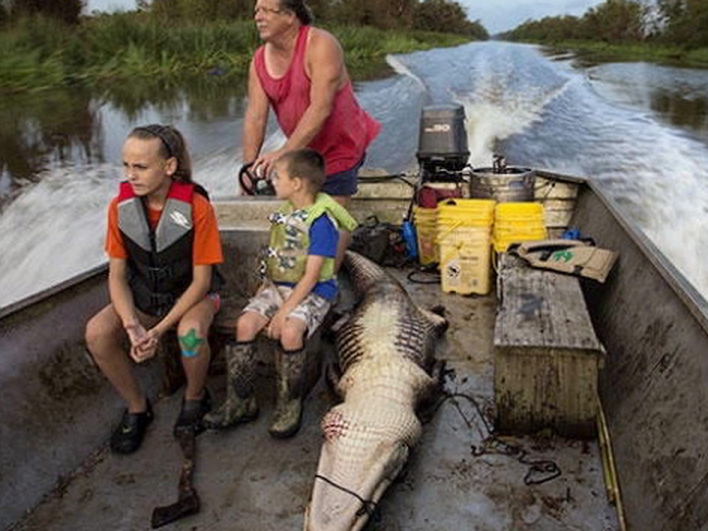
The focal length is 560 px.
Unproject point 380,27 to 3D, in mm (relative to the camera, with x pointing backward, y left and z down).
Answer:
(-50487, -2487, -22391)

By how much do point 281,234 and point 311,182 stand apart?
378 millimetres

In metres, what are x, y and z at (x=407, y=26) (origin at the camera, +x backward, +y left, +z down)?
(-64.48, -6.43, -28.85)

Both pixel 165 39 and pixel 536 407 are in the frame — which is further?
pixel 165 39

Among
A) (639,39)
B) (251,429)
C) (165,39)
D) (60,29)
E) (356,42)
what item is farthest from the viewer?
(639,39)

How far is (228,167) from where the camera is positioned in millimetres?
10139

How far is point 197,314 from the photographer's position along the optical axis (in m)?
3.14

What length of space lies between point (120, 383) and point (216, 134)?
10397 mm

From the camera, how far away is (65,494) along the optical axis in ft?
9.51

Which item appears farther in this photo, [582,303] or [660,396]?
[582,303]

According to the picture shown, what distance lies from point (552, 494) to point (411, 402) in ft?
2.59

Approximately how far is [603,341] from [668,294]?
0.74 metres

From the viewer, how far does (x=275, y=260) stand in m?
3.43

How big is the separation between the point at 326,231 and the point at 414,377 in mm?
960

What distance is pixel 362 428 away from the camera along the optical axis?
269 cm

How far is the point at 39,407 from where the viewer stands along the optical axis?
3.03 metres

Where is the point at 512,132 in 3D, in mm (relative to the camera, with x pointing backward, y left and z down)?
(-13606, -3996, -3369)

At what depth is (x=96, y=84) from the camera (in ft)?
52.8

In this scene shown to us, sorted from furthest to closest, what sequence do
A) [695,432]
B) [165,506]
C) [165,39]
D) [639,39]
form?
[639,39] → [165,39] → [165,506] → [695,432]

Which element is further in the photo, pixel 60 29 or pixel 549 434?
pixel 60 29

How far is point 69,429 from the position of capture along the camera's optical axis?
10.3 feet

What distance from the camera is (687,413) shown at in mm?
2415

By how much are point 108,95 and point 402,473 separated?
15.7 metres
